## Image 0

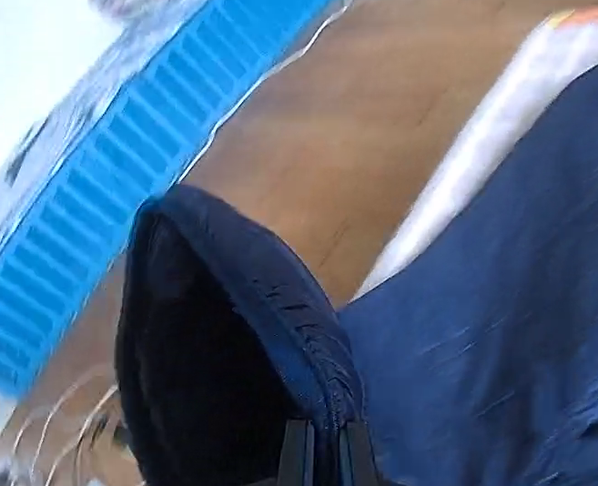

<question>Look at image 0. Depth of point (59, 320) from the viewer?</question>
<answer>About 144.0 cm.</answer>
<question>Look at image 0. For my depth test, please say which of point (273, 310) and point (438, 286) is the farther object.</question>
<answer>Point (438, 286).</answer>
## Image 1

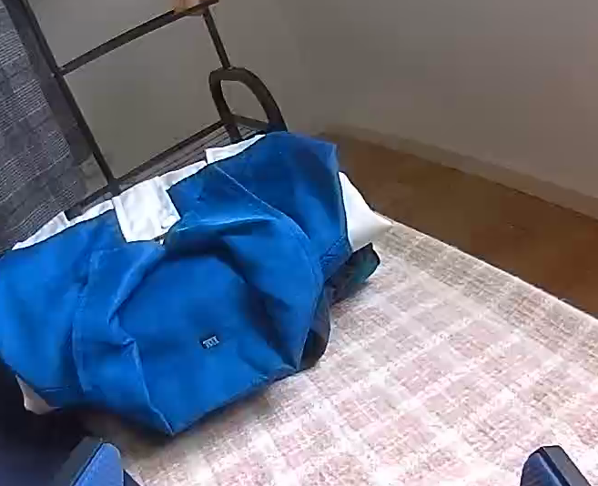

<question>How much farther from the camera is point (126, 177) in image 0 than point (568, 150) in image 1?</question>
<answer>52.1 cm.</answer>
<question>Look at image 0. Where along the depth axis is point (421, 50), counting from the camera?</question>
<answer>About 106.3 cm.</answer>
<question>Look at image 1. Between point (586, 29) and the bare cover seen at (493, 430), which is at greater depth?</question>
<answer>Point (586, 29).</answer>
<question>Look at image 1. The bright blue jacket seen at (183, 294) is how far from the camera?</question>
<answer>About 39.2 cm.</answer>
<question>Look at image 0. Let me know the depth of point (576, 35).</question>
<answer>About 34.8 cm.</answer>
